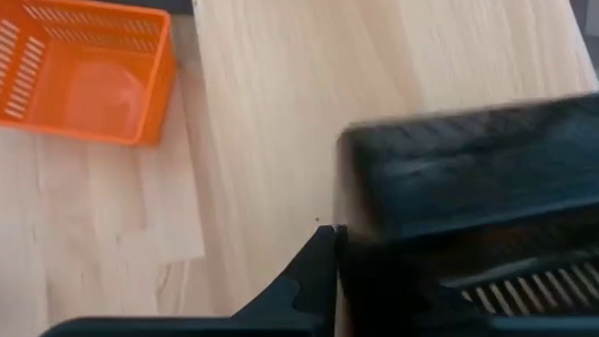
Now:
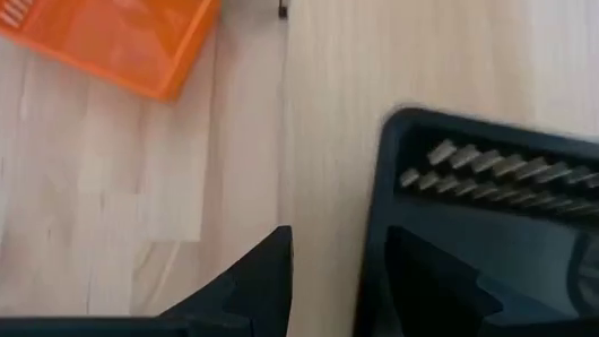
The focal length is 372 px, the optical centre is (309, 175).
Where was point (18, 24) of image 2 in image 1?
[22, 114]
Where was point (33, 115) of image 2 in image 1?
[49, 184]
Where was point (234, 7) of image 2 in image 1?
[190, 52]
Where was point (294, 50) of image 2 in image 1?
[209, 78]
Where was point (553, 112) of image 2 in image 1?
[432, 69]
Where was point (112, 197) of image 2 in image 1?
[125, 235]
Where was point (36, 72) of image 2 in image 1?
[44, 149]
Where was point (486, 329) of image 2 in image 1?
on the gripper
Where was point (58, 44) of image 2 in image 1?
[56, 122]
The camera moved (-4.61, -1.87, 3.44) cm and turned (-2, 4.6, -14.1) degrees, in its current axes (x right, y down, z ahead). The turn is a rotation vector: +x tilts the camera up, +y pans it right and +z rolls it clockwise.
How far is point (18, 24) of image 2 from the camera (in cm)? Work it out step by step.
In image 1: (22, 114)
Lens distortion: small
Without the rotation = (22, 114) rotated by (2, -4.6, 14.1) degrees = (-4, 19)
Disparity in x = -4 - 18 = -22 px
Pixels from centre = -4 - 309 = -313 px
Depth = (focal length * move right - pixels from centre * move ahead) / disparity = (372 * (-4.61) - (-313) * 3.44) / (-22) = (-1714.92 - (-1076.72)) / (-22) = -638.2 / (-22) = 29.0 cm
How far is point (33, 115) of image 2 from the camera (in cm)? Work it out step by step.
In image 1: (49, 184)
Lens distortion: small
Without the rotation = (49, 184) rotated by (2, -4.6, 14.1) degrees = (9, 100)
Disparity in x = 9 - 33 = -24 px
Pixels from centre = 9 - 309 = -300 px
Depth = (focal length * move right - pixels from centre * move ahead) / disparity = (372 * (-4.61) - (-300) * 3.44) / (-24) = (-1714.92 - (-1032)) / (-24) = -682.92 / (-24) = 28.5 cm
